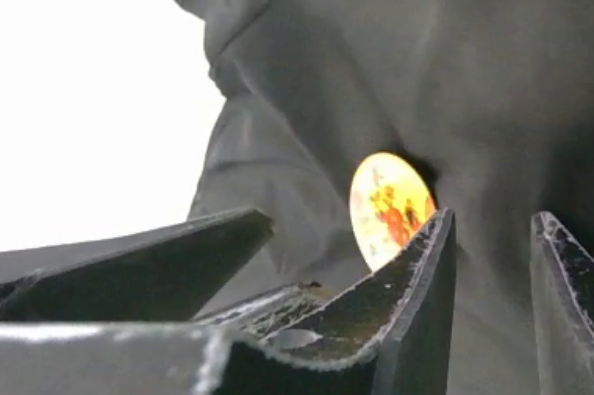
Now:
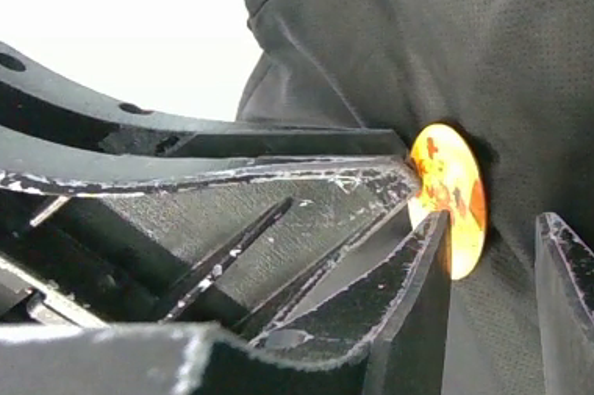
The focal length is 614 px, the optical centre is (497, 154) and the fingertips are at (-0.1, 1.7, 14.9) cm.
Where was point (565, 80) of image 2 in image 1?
[487, 100]
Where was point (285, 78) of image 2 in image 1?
[246, 122]
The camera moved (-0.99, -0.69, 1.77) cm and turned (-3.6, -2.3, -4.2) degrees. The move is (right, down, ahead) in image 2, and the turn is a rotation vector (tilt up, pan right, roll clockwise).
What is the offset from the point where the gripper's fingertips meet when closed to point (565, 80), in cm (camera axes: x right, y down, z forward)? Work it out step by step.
Match in image 1: (487, 100)
Lens distortion: small
With the camera's turn undone = (487, 100) rotated by (3.6, 2.3, 4.2) degrees = (517, 61)
Disparity in x = 517 - 565 = -48 px
Pixels from centre = 517 - 497 = 20 px
Depth = (focal length * move right - pixels from centre * move ahead) / disparity = (614 * (-0.99) - 20 * 1.77) / (-48) = (-607.86 - 35.4) / (-48) = -643.26 / (-48) = 13.4 cm
Right of the camera = (x - centre x) * depth / focal length = (565 - 497) * 13.4 / 614 = 1.5 cm
Down from the camera = (y - centre y) * depth / focal length = (80 - 154) * 13.4 / 614 = -1.6 cm
Offset = (right, down, depth) - fingertips = (1.5, -1.6, 13.4) - (-0.1, 1.7, 14.9) = (1.6, -3.3, -1.5) cm
Would the fingertips close on that exact spot? no
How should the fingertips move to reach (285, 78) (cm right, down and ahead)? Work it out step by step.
Match in image 1: (246, 122)
Lens distortion: small, but the shift is too small to rely on once the turn is undone
Depth by eye ≈ 25.0 cm
Right of the camera = (x - centre x) * depth / focal length = (285 - 497) * 25.0 / 614 = -8.6 cm
Down from the camera = (y - centre y) * depth / focal length = (78 - 154) * 25.0 / 614 = -3.1 cm
Offset = (right, down, depth) - fingertips = (-8.6, -3.1, 25.0) - (-0.1, 1.7, 14.9) = (-8.5, -4.8, 10.1) cm
Would the fingertips close on that exact spot? no
